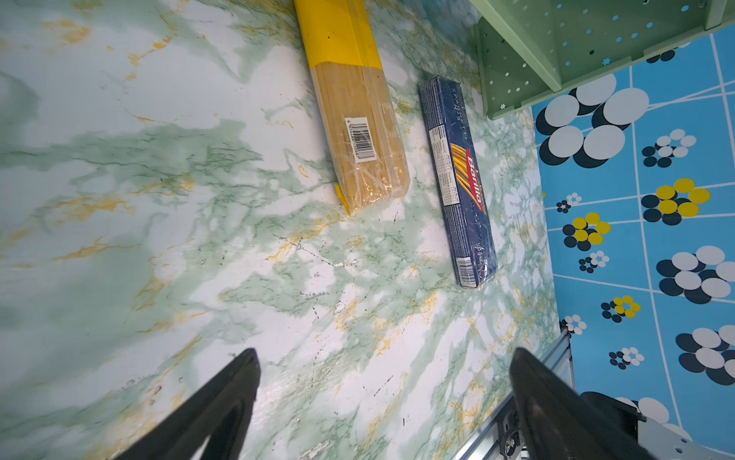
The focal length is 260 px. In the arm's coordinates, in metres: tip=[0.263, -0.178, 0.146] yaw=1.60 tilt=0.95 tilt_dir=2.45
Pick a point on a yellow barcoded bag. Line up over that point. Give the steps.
Yellow barcoded bag: at (353, 96)
Where the gripper would land: (258, 315)
Error right in the picture ≈ 0.056 m
Error up in the picture ≈ 0.174 m
Picture right, in the arm's axes = (cos(yaw), sin(yaw)) = (cos(1.60), sin(1.60)) = (-0.029, 1.000)
Picture up, in the arm's axes = (-sin(yaw), cos(yaw)) = (-1.000, -0.029)
Move = error right × picture right + error up × picture up = 0.056 × (-0.029, 1.000) + 0.174 × (-1.000, -0.029) = (-0.176, 0.051) m
Target = tip + move = (0.263, -0.178) + (-0.176, 0.051) = (0.087, -0.127) m
Length of the move = √((-0.176)² + 0.051²) = 0.183 m
Lined up before moving (within 0.02 m)? 0.183 ≥ 0.02, so no
